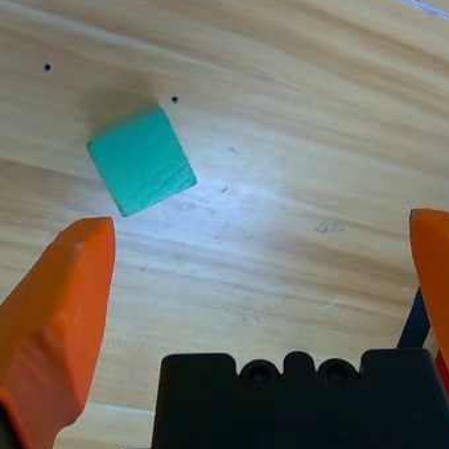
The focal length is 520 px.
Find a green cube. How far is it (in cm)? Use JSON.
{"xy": [141, 160], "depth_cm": 24.7}
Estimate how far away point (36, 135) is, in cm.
27.4
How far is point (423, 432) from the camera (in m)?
0.068
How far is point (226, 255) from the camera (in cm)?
31.3
